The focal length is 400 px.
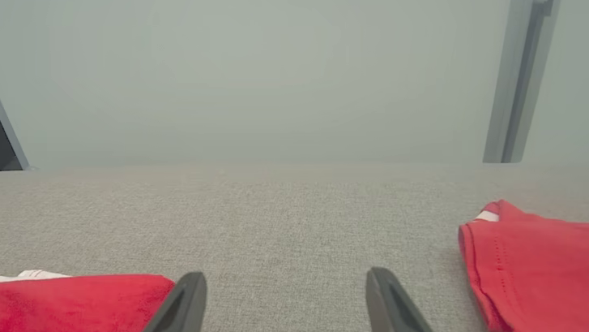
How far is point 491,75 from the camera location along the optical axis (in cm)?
70.0

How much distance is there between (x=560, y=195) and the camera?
0.358 metres

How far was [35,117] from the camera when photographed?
33.99 inches

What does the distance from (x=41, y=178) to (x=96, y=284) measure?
1.234 ft

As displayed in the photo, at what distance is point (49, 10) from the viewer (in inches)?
30.30

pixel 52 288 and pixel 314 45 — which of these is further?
pixel 314 45

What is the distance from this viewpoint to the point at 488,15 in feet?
2.197

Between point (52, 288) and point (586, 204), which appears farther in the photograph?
point (586, 204)

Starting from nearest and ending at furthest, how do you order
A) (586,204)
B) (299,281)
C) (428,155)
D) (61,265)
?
(299,281)
(61,265)
(586,204)
(428,155)

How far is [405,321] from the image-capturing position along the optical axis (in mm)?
85

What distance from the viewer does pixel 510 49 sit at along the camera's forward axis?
683 millimetres

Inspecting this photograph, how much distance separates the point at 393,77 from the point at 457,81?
0.104 meters

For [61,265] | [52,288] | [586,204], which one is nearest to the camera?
[52,288]

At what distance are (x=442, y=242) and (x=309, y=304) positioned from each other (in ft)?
0.380

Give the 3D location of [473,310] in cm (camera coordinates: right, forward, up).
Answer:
(10.3, 22.2, -8.2)

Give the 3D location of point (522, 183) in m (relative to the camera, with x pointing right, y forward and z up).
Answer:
(0.213, 0.385, -0.017)

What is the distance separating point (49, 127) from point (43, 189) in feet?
1.623

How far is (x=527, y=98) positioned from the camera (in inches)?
27.75

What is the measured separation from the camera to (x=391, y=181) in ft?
1.308

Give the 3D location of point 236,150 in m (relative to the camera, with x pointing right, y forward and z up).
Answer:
(-0.116, 0.820, 0.029)

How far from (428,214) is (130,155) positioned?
708 millimetres

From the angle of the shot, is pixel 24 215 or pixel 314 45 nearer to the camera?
pixel 24 215
